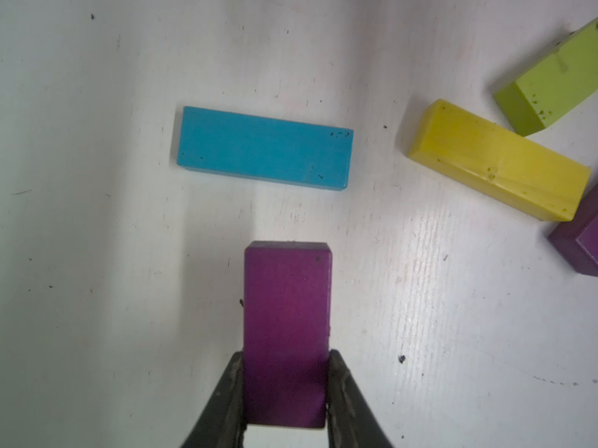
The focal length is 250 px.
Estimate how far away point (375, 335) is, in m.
0.145
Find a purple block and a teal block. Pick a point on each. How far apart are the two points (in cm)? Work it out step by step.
Purple block: at (286, 330), depth ≈ 8.3 cm
Teal block: at (265, 148), depth ≈ 13.1 cm
Difference in the image plane ≈ 7.0 cm
Depth difference = 13.1 − 8.3 = 4.8 cm
Distance = √(difference in the image plane² + depth difference²) = √(7.0² + 4.8²) = 8.5 cm
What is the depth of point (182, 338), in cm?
14.4
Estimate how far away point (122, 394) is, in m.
0.144
